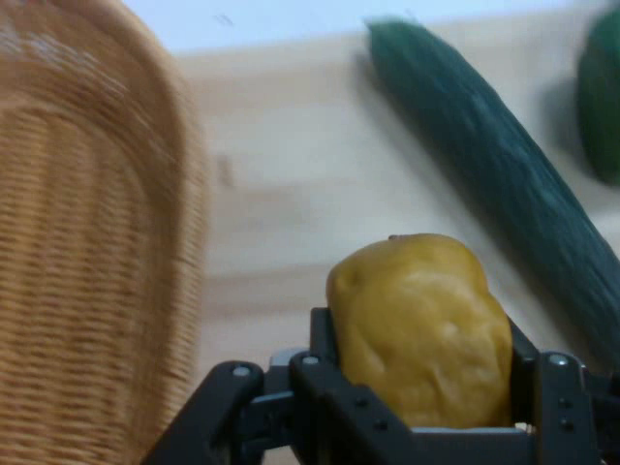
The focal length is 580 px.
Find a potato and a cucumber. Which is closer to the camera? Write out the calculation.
Potato: pixel (421, 328), depth ~ 14.2 cm
Cucumber: pixel (504, 185), depth ~ 29.4 cm
Compare the depths: 14.2 < 29.4
Closer: potato
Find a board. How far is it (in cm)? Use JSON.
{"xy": [291, 194], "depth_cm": 32.1}
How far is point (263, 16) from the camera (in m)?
0.358
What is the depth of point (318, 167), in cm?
32.5
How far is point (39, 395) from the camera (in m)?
0.287
